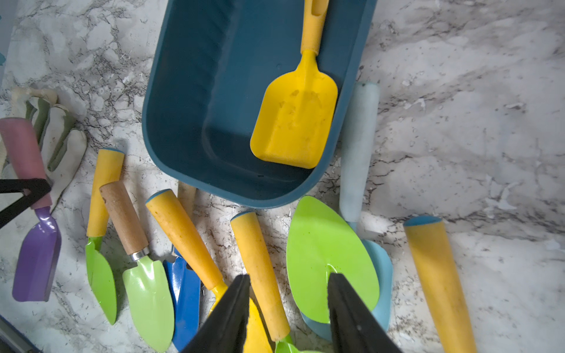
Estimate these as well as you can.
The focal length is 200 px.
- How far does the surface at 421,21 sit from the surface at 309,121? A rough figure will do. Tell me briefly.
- Somewhere around 12 centimeters.
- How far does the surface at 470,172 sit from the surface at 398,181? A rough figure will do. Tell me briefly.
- Somewhere around 5 centimeters.
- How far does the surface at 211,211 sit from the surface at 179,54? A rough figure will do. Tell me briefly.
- Somewhere around 15 centimeters.
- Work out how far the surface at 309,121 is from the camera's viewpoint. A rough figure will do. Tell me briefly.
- 18 centimeters, roughly.
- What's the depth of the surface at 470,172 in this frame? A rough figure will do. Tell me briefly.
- About 15 centimeters from the camera.
